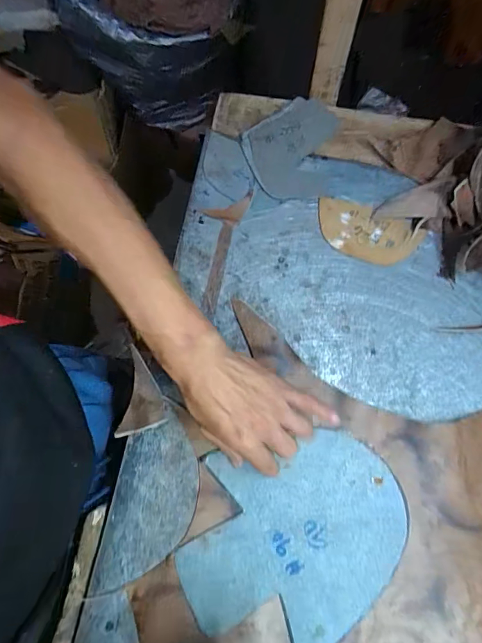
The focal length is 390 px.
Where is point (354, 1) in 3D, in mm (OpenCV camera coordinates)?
(122, -343, 420)

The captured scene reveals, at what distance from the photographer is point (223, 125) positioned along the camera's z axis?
21.04 inches

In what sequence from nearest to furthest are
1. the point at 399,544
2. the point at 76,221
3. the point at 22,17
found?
the point at 76,221
the point at 399,544
the point at 22,17

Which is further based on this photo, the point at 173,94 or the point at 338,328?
the point at 173,94

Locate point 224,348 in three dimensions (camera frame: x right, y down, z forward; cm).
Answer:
(-1.4, 2.4, 34.5)

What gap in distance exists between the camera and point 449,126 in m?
0.512

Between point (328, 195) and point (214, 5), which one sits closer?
point (328, 195)

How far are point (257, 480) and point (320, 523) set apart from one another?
74mm

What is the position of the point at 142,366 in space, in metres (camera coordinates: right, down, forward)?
(-0.109, 0.050, 0.433)

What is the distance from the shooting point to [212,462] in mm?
410

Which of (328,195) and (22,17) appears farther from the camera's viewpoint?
(22,17)

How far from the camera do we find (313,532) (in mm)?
389

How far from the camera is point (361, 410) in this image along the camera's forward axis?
1.388 ft

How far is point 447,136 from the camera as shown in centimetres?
50.7

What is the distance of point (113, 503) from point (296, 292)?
0.301m

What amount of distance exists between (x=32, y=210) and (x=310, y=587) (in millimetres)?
408

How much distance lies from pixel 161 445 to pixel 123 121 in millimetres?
1144

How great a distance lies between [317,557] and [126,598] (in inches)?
7.34

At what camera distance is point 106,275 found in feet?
1.010

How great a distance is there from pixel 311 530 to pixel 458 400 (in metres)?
0.211

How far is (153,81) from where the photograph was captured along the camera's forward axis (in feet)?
3.525

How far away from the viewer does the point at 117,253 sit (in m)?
0.304

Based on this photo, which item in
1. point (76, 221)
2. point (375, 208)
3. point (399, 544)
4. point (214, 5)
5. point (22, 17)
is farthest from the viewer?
point (22, 17)
